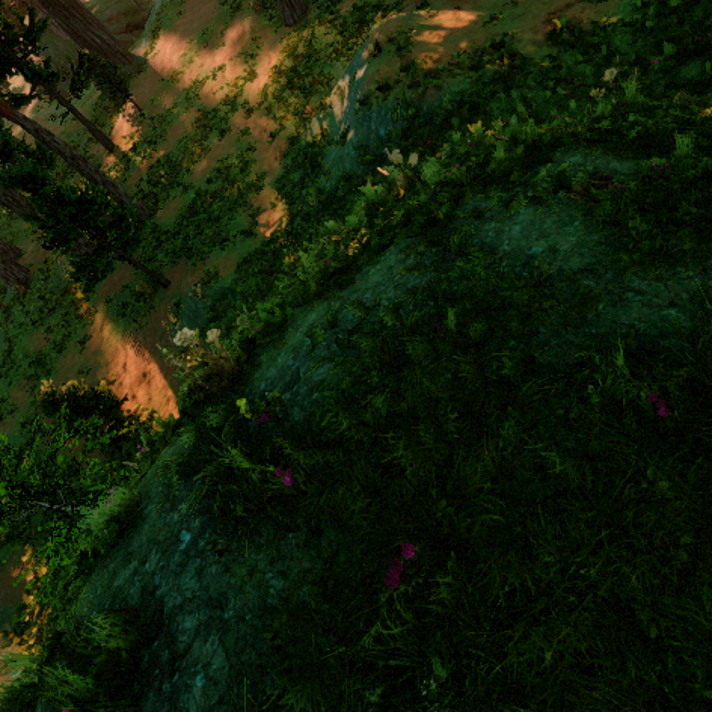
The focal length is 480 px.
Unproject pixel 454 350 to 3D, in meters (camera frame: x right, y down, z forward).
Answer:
(0.65, -0.05, 3.21)

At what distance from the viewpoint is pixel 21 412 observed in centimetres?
1809

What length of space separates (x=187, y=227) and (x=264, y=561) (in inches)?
705

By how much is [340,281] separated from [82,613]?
3496mm

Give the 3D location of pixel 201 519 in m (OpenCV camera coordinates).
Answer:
(-1.08, 1.13, 3.44)

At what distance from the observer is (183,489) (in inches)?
150

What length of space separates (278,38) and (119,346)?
634 inches

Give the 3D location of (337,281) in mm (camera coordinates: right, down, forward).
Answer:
(-212, -826, 5188)

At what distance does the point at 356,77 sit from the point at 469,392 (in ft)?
44.6

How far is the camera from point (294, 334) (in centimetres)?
471

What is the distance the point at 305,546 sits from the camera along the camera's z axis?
2873 mm

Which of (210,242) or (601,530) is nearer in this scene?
(601,530)

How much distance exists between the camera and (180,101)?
2347 cm

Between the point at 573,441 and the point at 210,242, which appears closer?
the point at 573,441

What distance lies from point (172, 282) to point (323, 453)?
16.1 meters

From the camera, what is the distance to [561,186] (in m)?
4.31

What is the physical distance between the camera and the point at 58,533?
10592 millimetres

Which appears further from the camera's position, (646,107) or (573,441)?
(646,107)

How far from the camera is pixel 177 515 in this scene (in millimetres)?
3631

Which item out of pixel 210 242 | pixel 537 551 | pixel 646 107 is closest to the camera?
pixel 537 551

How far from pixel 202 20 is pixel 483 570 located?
31705mm

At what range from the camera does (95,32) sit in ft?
80.4

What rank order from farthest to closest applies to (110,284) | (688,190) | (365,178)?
(110,284) > (365,178) > (688,190)
